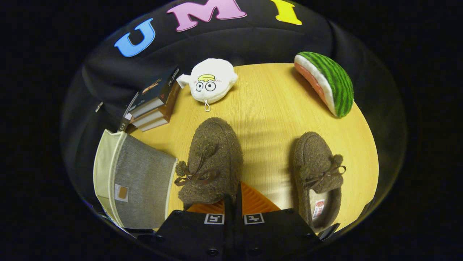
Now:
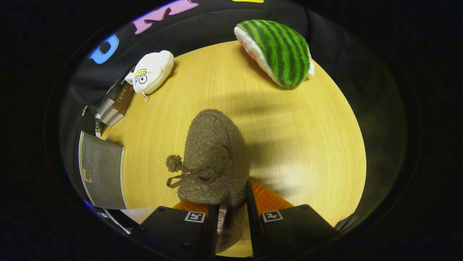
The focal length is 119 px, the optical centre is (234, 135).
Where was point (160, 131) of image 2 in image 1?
[242, 145]
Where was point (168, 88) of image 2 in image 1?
[234, 101]
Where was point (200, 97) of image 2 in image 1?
[281, 118]
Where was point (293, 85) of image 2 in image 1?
[343, 116]
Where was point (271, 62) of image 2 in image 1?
[336, 99]
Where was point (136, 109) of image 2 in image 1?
[188, 116]
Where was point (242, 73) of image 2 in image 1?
[307, 101]
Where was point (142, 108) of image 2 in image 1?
[198, 117]
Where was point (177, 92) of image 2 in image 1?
[251, 109]
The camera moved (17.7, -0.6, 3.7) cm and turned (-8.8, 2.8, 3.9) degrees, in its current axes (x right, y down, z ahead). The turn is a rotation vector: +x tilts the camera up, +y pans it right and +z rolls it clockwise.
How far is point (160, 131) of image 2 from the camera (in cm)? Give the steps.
Same point in image 1: (242, 145)
Lens distortion: too large to triangulate
Depth ≈ 23.7 cm
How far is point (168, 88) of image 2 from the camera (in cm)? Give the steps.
Same point in image 1: (234, 101)
Lens distortion: too large to triangulate
Depth ≈ 29.9 cm
